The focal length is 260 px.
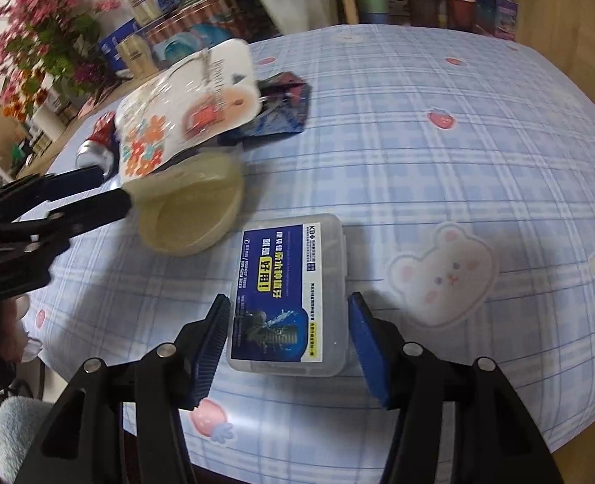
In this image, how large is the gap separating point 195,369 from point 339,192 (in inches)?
5.32

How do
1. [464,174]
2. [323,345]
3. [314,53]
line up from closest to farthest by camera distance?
[323,345] < [464,174] < [314,53]

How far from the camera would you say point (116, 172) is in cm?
26.6

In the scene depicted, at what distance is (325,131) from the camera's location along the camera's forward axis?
0.662 feet

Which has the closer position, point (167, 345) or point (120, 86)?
point (167, 345)

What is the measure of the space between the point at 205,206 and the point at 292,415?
145 mm

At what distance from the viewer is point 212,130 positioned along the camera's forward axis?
0.180 m

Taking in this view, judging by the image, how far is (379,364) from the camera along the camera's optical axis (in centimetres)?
7.4

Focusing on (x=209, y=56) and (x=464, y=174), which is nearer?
(x=464, y=174)

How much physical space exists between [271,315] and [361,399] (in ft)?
0.197

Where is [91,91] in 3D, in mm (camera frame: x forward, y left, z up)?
(689, 840, 610)

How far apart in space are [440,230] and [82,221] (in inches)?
7.78

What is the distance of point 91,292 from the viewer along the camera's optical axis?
179 millimetres

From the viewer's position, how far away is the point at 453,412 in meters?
0.091

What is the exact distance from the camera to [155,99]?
20.8cm

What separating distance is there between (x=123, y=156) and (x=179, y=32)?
389mm

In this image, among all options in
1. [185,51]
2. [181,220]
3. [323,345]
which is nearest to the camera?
[323,345]

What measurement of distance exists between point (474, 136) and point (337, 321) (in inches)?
7.28

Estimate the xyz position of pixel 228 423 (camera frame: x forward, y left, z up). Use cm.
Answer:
(11.2, 3.5, -9.6)

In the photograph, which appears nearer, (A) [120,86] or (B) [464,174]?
(B) [464,174]

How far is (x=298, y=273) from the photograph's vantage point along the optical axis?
0.117 meters

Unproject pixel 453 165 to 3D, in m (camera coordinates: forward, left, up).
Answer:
(0.158, -0.111, 0.054)

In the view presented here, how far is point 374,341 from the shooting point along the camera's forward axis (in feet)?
0.271
